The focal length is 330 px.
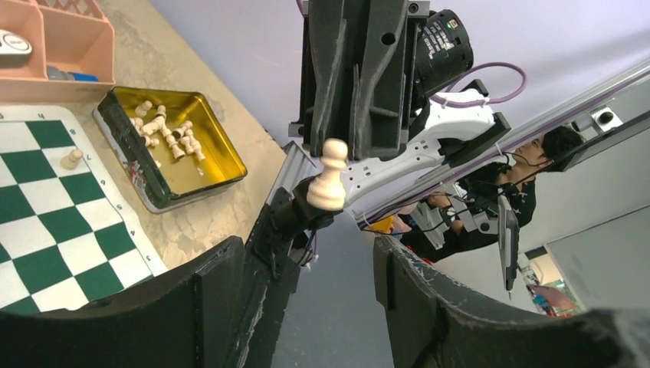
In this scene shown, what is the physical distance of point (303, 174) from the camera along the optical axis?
0.840 m

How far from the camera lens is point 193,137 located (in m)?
0.557

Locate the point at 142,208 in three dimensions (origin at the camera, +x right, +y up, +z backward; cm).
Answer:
(-25.0, -2.8, -43.6)

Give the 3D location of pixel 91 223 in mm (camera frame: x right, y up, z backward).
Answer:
(-272, -41, -372)

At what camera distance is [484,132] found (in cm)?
48.1

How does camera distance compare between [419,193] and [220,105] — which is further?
[419,193]

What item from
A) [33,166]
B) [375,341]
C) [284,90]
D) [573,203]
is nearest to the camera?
[33,166]

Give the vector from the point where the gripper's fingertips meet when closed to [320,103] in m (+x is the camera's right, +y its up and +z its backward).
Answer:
(0.004, 0.063, -0.001)

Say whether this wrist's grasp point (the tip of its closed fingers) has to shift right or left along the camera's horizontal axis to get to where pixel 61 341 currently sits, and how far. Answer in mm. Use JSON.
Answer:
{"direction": "left", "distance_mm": 31}

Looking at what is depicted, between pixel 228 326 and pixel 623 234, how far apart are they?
3580 millimetres

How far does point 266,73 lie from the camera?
0.774 metres

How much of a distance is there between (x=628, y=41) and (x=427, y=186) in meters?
0.499

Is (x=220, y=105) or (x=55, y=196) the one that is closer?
(x=55, y=196)

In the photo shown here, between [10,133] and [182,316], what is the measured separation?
0.419 metres

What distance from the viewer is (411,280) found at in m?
0.092

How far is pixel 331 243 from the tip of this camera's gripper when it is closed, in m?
0.639

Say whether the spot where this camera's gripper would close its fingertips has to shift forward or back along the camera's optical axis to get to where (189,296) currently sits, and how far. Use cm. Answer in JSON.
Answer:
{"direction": "back", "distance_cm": 6.3}

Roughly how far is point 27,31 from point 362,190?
1.532ft

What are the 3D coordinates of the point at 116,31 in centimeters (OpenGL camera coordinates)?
(-36.3, 26.5, -55.5)

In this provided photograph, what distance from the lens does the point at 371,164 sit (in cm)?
55.6

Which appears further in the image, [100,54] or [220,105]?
[220,105]

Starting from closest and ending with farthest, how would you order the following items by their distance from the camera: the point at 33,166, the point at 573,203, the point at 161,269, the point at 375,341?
the point at 33,166 < the point at 161,269 < the point at 375,341 < the point at 573,203

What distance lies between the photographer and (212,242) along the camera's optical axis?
1.658ft

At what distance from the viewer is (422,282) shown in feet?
0.296

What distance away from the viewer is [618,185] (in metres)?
2.597

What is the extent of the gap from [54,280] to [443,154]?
522mm

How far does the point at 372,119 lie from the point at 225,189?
1.450 ft
